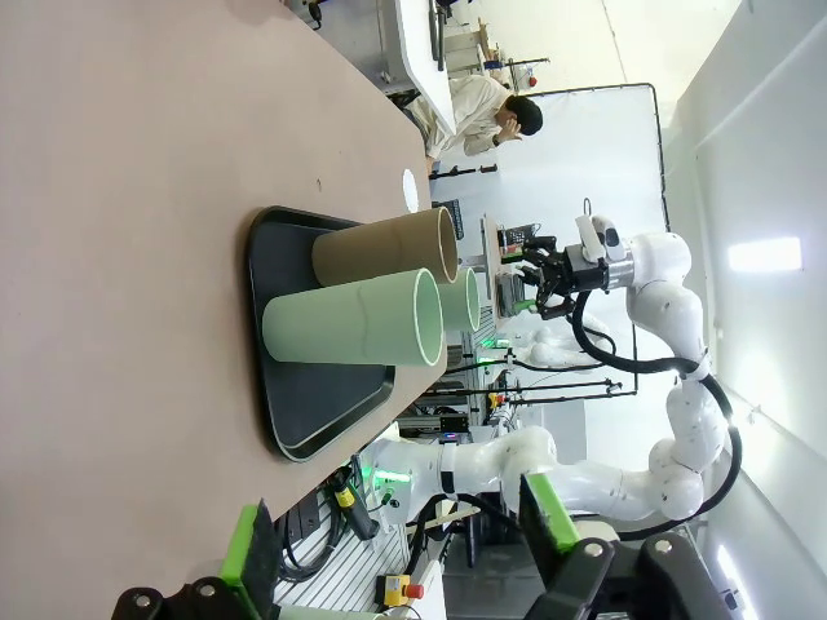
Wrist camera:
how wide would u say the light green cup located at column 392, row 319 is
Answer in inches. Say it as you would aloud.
Three inches
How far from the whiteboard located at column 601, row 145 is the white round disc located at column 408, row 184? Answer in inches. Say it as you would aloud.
One hundred twelve inches
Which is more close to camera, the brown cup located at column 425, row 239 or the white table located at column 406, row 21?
The brown cup
